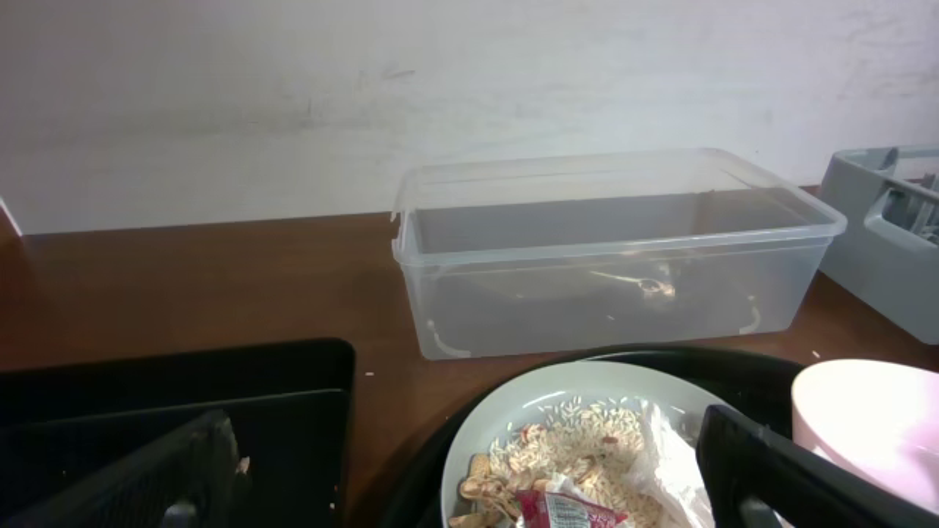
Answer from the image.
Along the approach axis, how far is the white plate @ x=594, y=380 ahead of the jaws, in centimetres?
Roughly 17.7 centimetres.
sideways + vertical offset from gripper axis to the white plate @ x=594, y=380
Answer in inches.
Go 3.2 inches to the right and 5.2 inches down.
